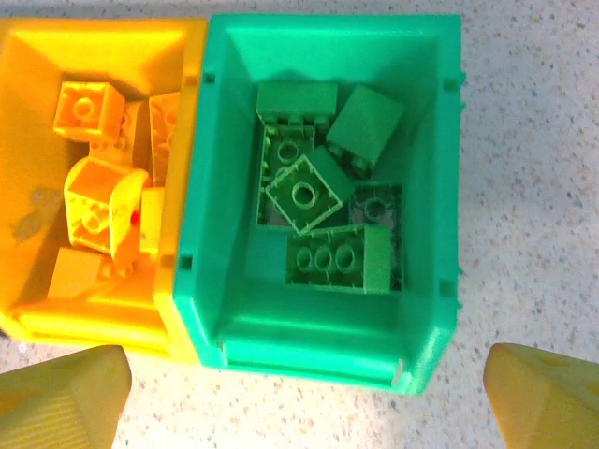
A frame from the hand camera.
**Question:** Does the yellow bin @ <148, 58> appear on the left or right relative to the tool tip?
**Answer:** left

**Question:** Does the small green lego @ <285, 102> appear on the left or right relative to the tool tip?
**Answer:** left

**Question:** fingertips to the small green plastic brick @ <313, 189>, forward component along the approach axis only? No need to be exact.
**Answer:** about 111 millimetres

**Question:** So if I just push forward from here, do I pass within 20 millimetres of the small green plastic brick @ <313, 189>? Yes or no?
**Answer:** yes

**Question:** How far is the small green lego @ <285, 102> from where the picture was taken? No need to be exact.
**Answer:** about 216 millimetres

